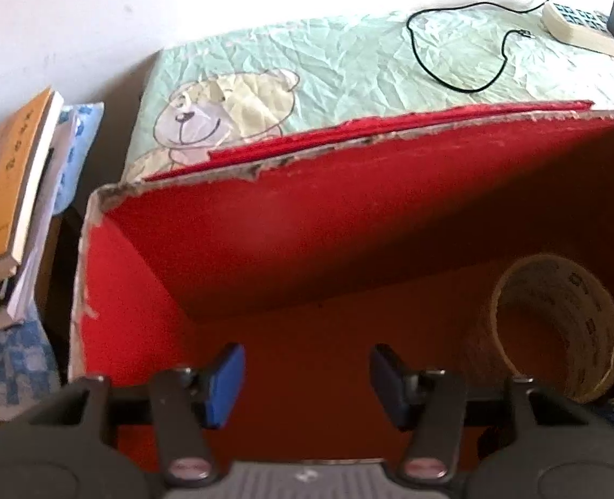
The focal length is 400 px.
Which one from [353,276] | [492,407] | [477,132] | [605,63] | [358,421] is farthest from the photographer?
[605,63]

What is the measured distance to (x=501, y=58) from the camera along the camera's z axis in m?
0.403

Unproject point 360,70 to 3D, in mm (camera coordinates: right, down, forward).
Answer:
(58, -195, 401)

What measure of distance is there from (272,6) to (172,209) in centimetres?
43.9

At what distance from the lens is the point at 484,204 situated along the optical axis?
0.646 ft

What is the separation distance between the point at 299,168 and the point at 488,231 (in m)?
0.131

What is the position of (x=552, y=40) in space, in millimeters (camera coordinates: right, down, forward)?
(351, -302, 434)

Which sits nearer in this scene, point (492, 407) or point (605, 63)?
point (492, 407)

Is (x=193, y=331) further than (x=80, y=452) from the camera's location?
Yes

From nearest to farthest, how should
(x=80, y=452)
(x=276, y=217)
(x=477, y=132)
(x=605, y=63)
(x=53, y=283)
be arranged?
(x=80, y=452)
(x=477, y=132)
(x=276, y=217)
(x=53, y=283)
(x=605, y=63)

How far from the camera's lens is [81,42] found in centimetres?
44.0

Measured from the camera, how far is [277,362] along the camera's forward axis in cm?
23.3

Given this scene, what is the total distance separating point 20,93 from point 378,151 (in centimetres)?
60.1

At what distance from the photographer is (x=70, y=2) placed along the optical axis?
38.6 cm

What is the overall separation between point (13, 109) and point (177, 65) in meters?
0.307

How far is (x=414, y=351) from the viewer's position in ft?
0.752

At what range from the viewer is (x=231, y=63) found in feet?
1.420

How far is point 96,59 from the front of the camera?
0.468 m

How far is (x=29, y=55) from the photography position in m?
0.423

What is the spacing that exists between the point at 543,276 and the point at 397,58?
12.70 inches

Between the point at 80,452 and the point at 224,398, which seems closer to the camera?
the point at 80,452

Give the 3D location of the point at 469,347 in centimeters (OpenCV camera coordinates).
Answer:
(8.6, 5.1, 19.4)

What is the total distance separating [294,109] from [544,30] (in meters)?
0.422
